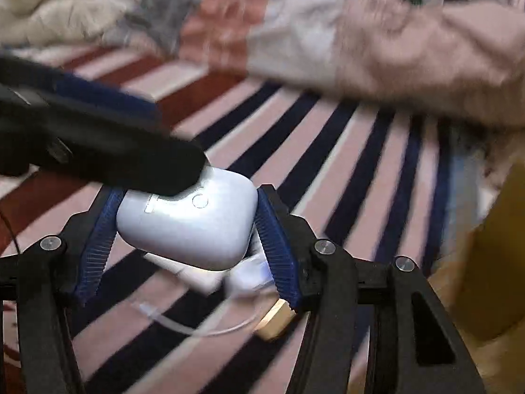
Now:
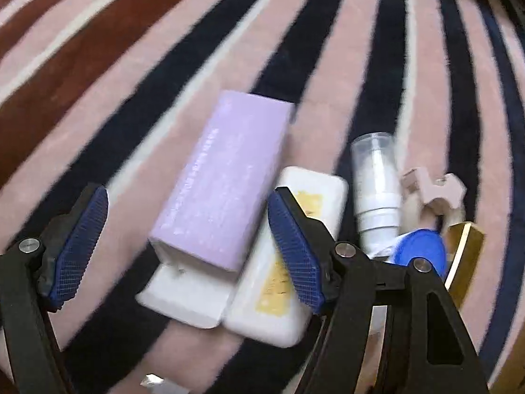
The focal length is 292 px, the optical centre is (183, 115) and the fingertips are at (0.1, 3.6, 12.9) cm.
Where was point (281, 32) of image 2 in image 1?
[245, 148]
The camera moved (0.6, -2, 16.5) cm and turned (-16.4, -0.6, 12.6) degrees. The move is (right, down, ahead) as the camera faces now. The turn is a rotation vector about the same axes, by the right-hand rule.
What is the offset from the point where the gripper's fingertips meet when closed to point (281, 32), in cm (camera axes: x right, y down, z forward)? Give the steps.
Same point in image 1: (245, 148)
Lens distortion: too large to triangulate
Depth by eye ≈ 20.8 cm
Right of the camera ≈ 7.5 cm
Down from the camera ≈ -6.4 cm
From the fingertips = (right, down, depth) - fingertips = (7.5, -6.4, 20.8) - (0.1, 3.6, 12.9) = (7.4, -10.0, 7.9) cm
Would the fingertips close on that exact spot? no
